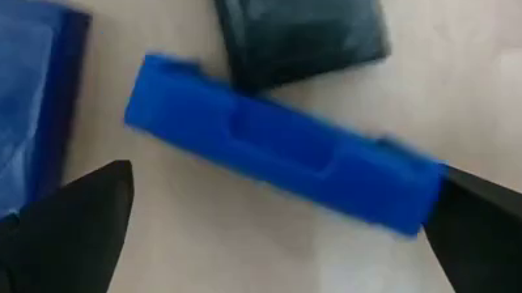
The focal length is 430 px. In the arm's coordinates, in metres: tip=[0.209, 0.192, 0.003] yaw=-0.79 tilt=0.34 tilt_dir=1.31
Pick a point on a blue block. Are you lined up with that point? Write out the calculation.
Blue block: at (364, 175)
Going straight down, the gripper lands at: (271, 176)
Gap right in the picture ~ 0.020 m
Gap up in the picture ~ 0.006 m
Picture right, in the arm's axes = (cos(yaw), sin(yaw)) = (cos(-0.79), sin(-0.79)) = (0.704, -0.710)
Picture up, in the arm's axes = (-sin(yaw), cos(yaw)) = (0.710, 0.704)
Move = gap right * picture right + gap up * picture up = 0.020 * (0.704, -0.710) + 0.006 * (0.710, 0.704) = (0.018, -0.010) m
New position = tip + move = (0.209, 0.192) + (0.018, -0.010) = (0.227, 0.182) m
Distance to move = sqrt(0.018**2 + (-0.010)**2) = 0.021 m
Lined up (within 0.02 m)? 0.021 >= 0.02, so no
